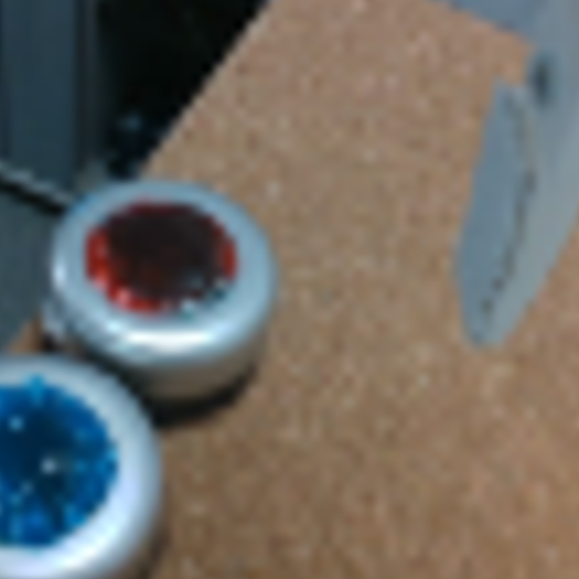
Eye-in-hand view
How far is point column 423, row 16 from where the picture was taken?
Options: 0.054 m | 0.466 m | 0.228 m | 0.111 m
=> 0.466 m
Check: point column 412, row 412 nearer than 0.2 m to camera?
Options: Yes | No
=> No
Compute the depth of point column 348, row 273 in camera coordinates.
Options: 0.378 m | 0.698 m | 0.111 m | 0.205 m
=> 0.378 m
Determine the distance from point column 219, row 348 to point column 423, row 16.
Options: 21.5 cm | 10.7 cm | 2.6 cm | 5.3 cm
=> 21.5 cm
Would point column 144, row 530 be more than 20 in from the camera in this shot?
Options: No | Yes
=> No
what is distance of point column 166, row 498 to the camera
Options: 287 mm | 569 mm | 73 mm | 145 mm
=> 287 mm
